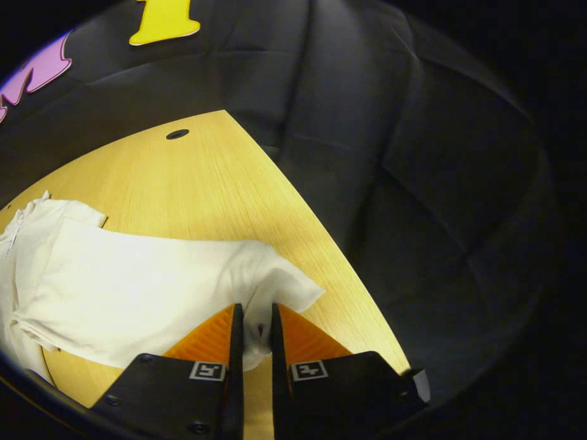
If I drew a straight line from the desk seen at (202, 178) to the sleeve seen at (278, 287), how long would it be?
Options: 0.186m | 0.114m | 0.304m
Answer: 0.186m
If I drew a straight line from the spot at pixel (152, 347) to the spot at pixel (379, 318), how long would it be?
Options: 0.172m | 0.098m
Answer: 0.172m
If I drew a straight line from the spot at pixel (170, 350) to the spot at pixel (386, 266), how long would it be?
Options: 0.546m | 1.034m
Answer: 0.546m
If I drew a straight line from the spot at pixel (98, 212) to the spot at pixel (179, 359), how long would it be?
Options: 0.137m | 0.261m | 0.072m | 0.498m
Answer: 0.261m
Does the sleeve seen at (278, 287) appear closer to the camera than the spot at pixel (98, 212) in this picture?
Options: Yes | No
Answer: Yes
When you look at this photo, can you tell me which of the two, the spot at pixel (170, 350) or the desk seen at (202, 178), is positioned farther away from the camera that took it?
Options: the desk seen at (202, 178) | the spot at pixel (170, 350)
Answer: the desk seen at (202, 178)
